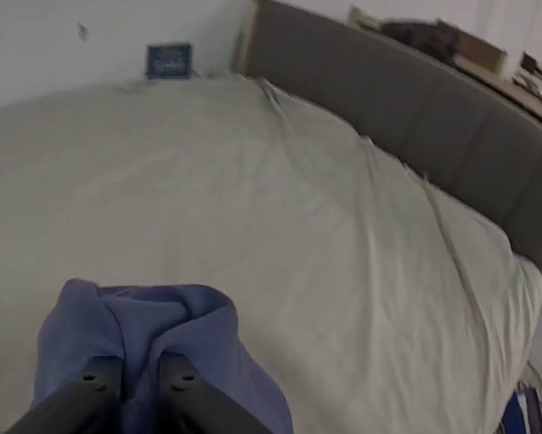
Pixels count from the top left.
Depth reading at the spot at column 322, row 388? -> 18.2 inches.
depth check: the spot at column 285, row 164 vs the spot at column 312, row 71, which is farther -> The spot at column 312, row 71.
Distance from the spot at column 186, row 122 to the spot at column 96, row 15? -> 15.8 inches.
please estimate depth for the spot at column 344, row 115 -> 40.1 inches.
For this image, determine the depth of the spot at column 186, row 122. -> 35.1 inches.
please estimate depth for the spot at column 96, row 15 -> 32.1 inches.
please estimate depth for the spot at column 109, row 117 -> 32.4 inches.
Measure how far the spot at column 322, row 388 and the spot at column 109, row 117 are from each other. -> 29.9 inches.
